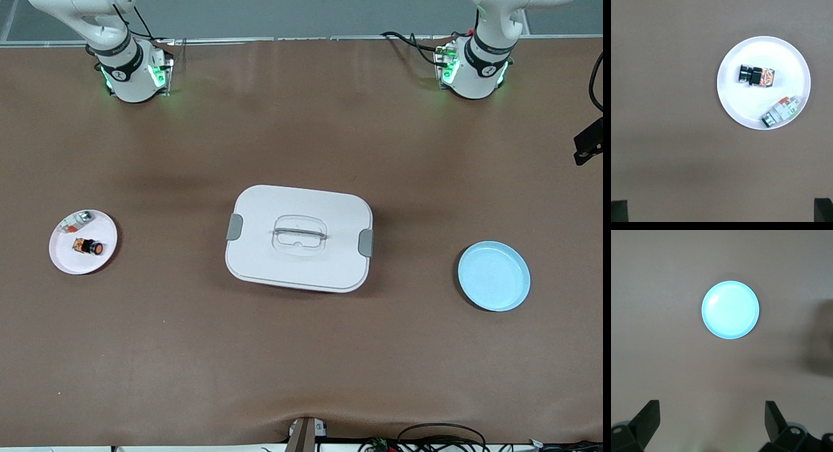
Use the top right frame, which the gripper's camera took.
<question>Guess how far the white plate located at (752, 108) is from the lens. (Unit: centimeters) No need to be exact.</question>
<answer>Approx. 64 centimetres.</answer>
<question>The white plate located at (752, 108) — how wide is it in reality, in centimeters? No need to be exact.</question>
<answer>Approx. 18 centimetres.</answer>
